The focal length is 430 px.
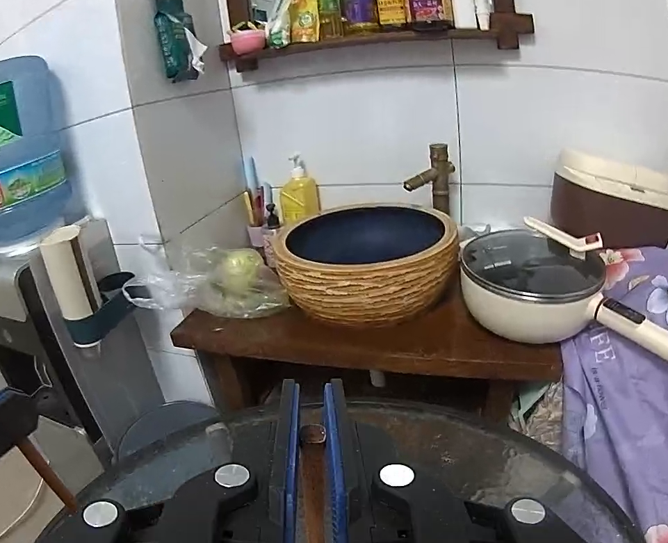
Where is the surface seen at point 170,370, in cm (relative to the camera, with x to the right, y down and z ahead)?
(-43.1, 26.1, 105.6)

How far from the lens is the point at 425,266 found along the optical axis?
759 millimetres

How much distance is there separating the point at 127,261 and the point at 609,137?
1.220 metres

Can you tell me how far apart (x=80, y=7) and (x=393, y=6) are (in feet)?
2.255

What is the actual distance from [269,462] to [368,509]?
0.078 feet

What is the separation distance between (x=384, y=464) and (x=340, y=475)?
11mm

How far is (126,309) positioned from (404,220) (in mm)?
668

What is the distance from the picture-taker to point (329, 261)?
996 millimetres

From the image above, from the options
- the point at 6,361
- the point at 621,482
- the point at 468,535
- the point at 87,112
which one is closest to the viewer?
the point at 468,535

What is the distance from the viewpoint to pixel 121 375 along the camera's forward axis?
958 millimetres

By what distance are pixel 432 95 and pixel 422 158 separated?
163 mm

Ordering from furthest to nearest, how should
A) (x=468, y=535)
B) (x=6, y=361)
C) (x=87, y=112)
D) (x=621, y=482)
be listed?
(x=6, y=361) > (x=87, y=112) > (x=621, y=482) > (x=468, y=535)

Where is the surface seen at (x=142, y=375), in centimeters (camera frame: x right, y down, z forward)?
(-50.7, 27.5, 103.3)

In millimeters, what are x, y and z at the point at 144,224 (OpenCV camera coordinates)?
(-412, -104, 865)

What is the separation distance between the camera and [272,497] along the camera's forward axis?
0.239 feet

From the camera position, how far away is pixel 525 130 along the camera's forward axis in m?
0.938

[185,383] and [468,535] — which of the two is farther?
[185,383]

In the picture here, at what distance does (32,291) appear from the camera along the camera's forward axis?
689mm

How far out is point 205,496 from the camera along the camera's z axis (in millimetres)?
70

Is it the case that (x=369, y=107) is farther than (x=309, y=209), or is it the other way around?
(x=309, y=209)

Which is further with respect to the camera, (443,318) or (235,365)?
(235,365)

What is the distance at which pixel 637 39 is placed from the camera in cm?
73.5

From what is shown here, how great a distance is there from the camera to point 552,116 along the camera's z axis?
2.956 ft
